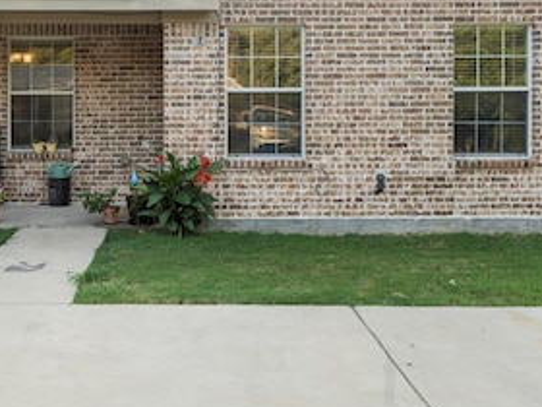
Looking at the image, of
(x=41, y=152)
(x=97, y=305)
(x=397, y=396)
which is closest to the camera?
(x=397, y=396)

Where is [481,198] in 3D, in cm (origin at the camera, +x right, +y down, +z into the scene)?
(250, -10, 828)

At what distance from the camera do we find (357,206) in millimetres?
8114

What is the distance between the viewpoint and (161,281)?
5.73 metres

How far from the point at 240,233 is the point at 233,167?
0.79 m

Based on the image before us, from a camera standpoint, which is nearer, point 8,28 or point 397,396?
point 397,396

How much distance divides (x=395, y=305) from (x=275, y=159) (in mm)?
2901

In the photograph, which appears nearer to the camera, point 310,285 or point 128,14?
point 310,285

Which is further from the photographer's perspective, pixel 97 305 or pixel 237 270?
pixel 237 270

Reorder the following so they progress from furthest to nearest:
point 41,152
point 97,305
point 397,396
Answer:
point 41,152 > point 97,305 > point 397,396

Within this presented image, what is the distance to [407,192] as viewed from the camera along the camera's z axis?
8.15 m

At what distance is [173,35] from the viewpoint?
747 cm

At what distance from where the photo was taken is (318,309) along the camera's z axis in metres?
5.26

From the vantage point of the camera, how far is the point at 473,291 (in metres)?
5.94

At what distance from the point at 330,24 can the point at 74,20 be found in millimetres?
3234

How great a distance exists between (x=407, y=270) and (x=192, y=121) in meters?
2.95

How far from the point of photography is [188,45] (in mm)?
7516

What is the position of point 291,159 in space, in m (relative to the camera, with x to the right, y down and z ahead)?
(0.23, -0.54, 7.91)

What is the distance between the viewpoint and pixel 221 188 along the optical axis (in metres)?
7.86

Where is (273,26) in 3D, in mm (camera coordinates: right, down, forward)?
(34, -2147, 7681)

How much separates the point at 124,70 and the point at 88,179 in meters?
1.68

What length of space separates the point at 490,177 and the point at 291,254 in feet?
9.39

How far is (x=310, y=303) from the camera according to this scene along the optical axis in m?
5.40
